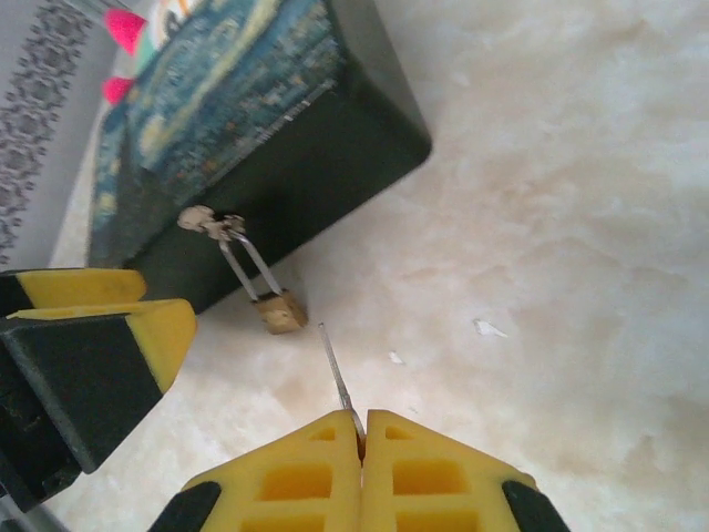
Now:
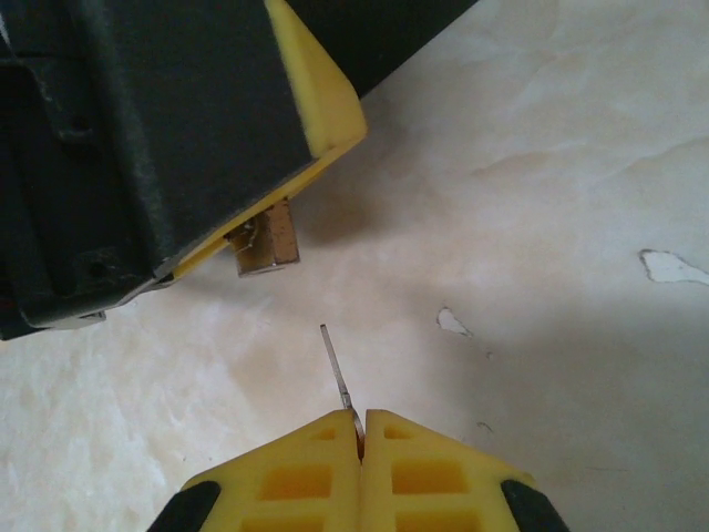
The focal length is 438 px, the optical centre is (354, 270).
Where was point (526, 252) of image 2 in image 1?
[428, 320]
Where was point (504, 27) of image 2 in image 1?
[417, 195]
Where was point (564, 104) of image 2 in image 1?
[444, 243]
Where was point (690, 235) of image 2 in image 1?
[493, 313]
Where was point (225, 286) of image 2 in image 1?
[266, 342]
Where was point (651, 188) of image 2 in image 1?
[479, 290]
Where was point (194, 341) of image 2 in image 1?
[248, 378]
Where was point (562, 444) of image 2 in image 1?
[444, 414]
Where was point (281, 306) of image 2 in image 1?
[303, 353]
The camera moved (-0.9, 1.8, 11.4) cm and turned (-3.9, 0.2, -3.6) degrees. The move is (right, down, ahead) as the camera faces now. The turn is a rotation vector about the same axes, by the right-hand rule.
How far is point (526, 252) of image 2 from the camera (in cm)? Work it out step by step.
Same point in image 1: (428, 320)
Lens distortion: small
With the camera's turn undone = (428, 320) rotated by (3.9, -0.2, 3.6) degrees = (424, 294)
Disparity in x = 424 - 526 = -102 px
Pixels from centre = 424 - 354 = 70 px
Depth = (focal length × move right - pixels from centre × move ahead) / disparity = (438 × (-0.9) - 70 × 11.4) / (-102) = (-394.2 - 798) / (-102) = -1192.2 / (-102) = 11.7 cm
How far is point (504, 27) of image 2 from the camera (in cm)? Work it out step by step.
Same point in image 1: (417, 195)
Lens distortion: small
With the camera's turn undone = (417, 195) rotated by (3.9, -0.2, 3.6) degrees = (422, 168)
Disparity in y = 168 - 27 = 141 px
Pixels from centre = 168 - 270 = -102 px
Depth = (focal length × move down - pixels from centre × move ahead) / disparity = (438 × 1.8 - (-102) × 11.4) / 141 = (788.4 - (-1162.8)) / 141 = 1951.2 / 141 = 13.8 cm
